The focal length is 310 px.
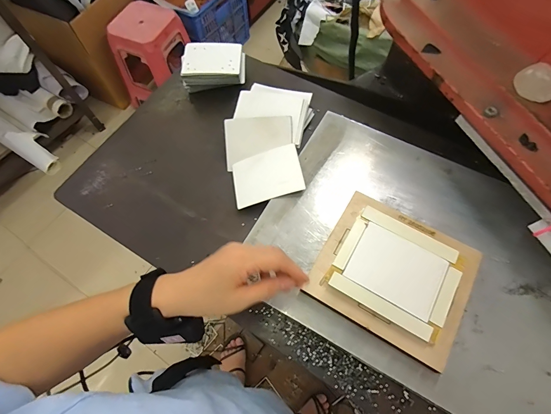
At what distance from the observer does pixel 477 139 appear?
15.95 inches

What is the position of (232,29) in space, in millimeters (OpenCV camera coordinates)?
(-270, -1112, 1936)

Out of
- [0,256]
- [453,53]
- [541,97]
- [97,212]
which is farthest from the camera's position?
[0,256]

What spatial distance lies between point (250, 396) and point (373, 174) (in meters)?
0.357

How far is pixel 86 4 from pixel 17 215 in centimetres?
110.9

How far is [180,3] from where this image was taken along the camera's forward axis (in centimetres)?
190.2

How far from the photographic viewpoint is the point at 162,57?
5.170 ft

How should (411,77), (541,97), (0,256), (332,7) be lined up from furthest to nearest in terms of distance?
(0,256)
(332,7)
(411,77)
(541,97)

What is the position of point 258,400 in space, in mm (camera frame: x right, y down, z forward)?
(-23, 259, 414)

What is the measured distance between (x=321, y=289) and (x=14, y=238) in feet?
5.828

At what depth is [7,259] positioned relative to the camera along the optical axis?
1483 mm

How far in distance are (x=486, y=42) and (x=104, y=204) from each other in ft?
1.986

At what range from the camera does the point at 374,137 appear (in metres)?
0.495

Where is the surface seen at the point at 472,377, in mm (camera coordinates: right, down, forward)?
(228, 197, 357)

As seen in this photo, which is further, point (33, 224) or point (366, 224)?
point (33, 224)

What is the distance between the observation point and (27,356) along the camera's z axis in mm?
294

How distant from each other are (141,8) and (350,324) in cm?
168.0

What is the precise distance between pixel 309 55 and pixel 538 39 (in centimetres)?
87.8

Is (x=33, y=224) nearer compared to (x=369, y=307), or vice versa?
(x=369, y=307)

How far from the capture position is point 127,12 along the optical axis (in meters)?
1.445

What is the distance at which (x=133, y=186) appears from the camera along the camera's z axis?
1.653 ft

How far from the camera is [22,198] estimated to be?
1598 millimetres

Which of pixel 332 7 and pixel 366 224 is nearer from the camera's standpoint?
pixel 366 224
